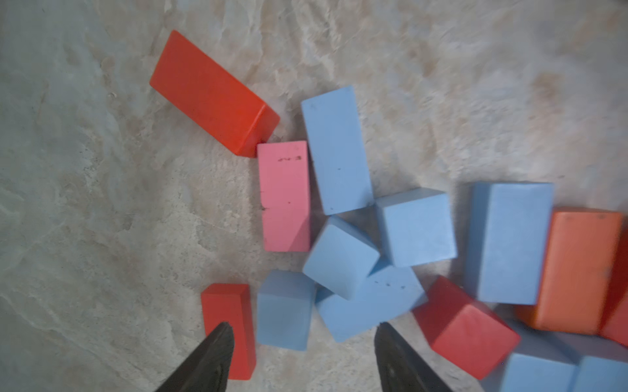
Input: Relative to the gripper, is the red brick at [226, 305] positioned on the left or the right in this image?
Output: left
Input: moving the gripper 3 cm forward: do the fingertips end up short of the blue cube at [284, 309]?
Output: no
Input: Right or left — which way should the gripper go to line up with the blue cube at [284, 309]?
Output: left
